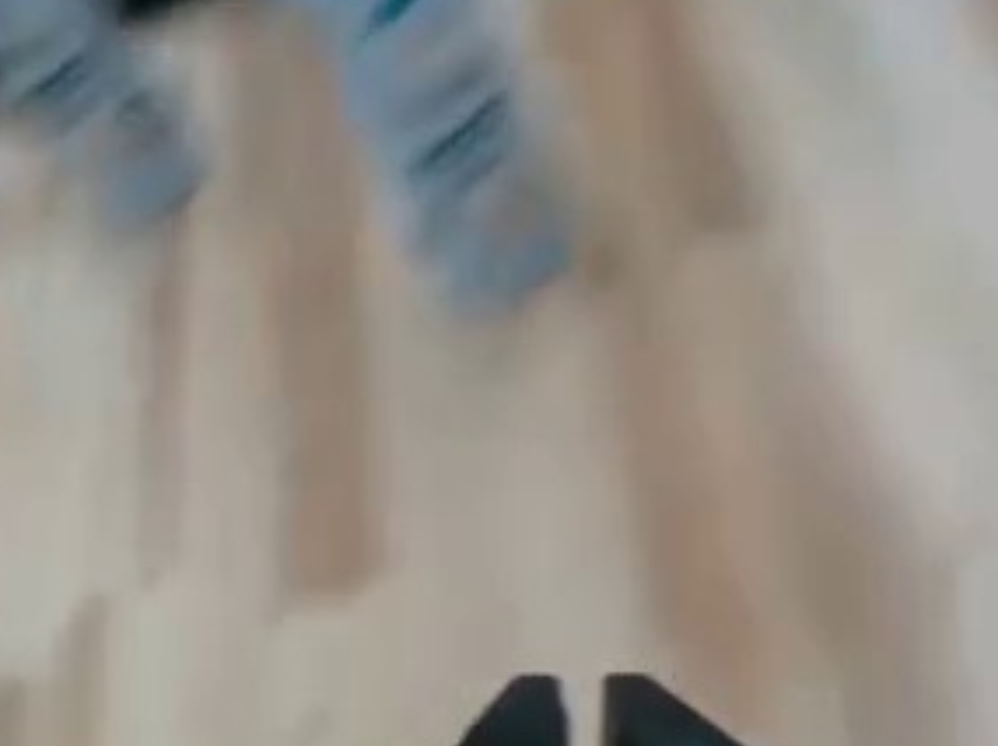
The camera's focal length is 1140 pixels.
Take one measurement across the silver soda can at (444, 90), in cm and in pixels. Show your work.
Actual size ≈ 5.4 cm
Opposite edges: (353, 122), (509, 69)
Size in pixels = √((509 - 353)² + (122 - 69)²) = 165 px
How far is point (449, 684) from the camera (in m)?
0.376
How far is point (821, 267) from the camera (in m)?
0.408
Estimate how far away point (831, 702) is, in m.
0.332
